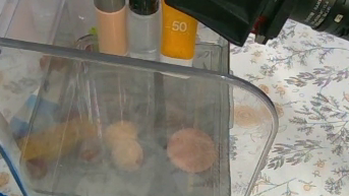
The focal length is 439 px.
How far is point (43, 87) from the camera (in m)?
0.22
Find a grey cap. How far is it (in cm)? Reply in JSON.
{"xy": [109, 2], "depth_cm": 41.3}
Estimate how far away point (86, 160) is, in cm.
28.0
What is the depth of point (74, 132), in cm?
25.3
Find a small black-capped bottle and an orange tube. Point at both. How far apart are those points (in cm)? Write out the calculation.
Small black-capped bottle: pixel (143, 7), depth ≈ 42.0 cm
Orange tube: pixel (176, 23), depth ≈ 41.8 cm
Offset across the image ≈ 3.5 cm
Depth offset = 42.0 − 41.8 = 0.2 cm
Straight-line distance = √(offset across the image² + depth offset²) = √(3.5² + 0.2²) = 3.5 cm
